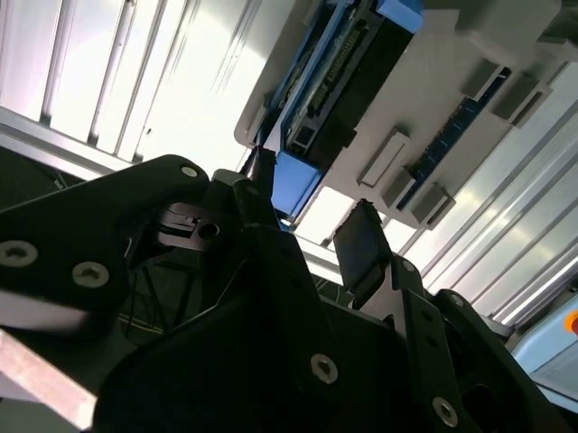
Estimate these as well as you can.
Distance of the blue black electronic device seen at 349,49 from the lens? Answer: 0.137 metres.
